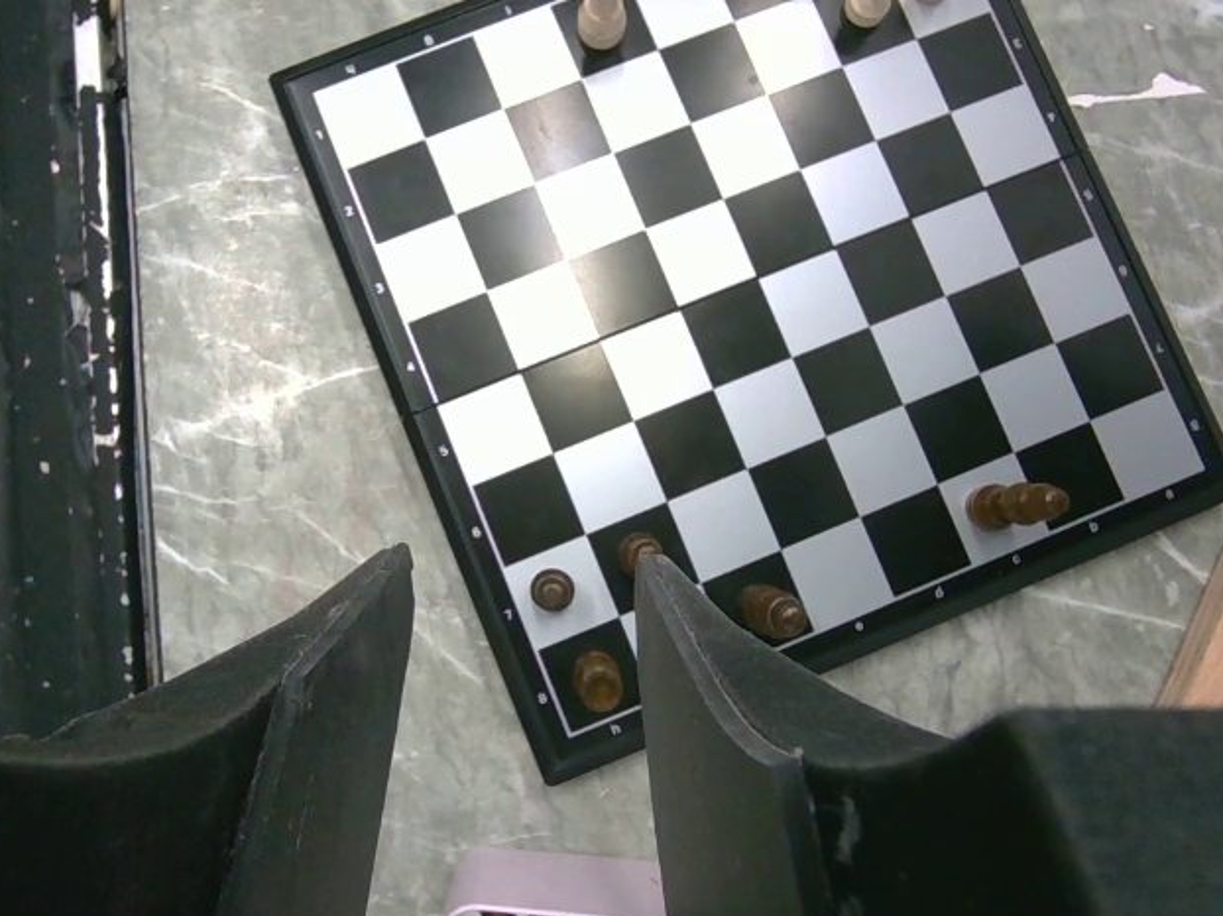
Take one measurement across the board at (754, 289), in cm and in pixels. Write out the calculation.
Physical span ≈ 27.7 cm
Edge pixels: (410, 431), (1084, 153)
Span in the image = √((1084 - 410)² + (431 - 153)²) = 729 px
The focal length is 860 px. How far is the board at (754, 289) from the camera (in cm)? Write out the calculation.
Distance from the camera = focal length · physical span / span in the image = 860 · 27.7 / 729 = 32.7 cm
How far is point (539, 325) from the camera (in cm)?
31.4
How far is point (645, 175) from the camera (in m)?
0.32
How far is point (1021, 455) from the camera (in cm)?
31.3
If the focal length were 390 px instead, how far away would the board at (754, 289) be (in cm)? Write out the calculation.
Distance from the camera = focal length · physical span / span in the image = 390 · 27.7 / 729 = 14.8 cm
